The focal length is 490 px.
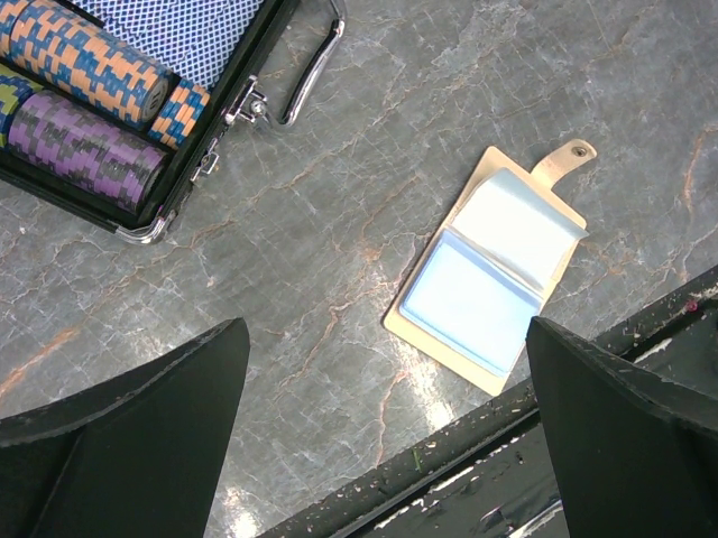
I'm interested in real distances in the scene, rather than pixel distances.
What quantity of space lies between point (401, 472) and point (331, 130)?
243mm

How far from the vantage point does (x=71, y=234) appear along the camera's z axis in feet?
0.973

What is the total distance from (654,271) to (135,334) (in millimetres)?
398

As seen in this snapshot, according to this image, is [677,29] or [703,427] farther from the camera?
[677,29]

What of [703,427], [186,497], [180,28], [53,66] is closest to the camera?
[703,427]

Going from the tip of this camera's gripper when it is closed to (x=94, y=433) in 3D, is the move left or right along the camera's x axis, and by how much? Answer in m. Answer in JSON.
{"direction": "left", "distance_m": 0.048}

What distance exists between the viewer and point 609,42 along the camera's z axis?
0.394 m

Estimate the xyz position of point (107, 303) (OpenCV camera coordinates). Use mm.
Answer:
(-149, 20, 299)

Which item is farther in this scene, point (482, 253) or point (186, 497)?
point (482, 253)

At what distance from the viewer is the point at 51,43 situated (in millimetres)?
256

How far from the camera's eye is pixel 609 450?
0.091 m

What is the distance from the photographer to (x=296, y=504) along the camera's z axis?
319mm

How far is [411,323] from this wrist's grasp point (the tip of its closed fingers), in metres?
0.192

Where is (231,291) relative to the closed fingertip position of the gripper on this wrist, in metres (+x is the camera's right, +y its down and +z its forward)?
(-0.089, -0.004, 0.167)

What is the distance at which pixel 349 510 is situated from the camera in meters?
0.329

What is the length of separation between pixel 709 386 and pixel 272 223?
394 millimetres

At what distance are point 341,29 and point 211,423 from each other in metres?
0.293

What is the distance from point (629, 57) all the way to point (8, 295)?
1.593 feet

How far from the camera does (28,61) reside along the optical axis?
0.856ft

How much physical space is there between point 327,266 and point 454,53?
0.188m

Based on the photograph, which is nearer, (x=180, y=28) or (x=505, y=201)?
(x=180, y=28)

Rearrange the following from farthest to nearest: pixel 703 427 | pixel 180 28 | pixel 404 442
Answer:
pixel 404 442, pixel 180 28, pixel 703 427

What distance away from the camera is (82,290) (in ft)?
0.973

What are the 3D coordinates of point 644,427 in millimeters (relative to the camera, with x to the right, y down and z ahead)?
(48, 27, 78)

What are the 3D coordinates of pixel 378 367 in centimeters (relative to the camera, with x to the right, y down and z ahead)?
(1.4, 6.8, 33.6)

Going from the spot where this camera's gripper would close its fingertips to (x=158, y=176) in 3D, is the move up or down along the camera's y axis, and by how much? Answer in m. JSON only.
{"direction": "up", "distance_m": 0.070}

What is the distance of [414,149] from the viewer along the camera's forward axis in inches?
13.73
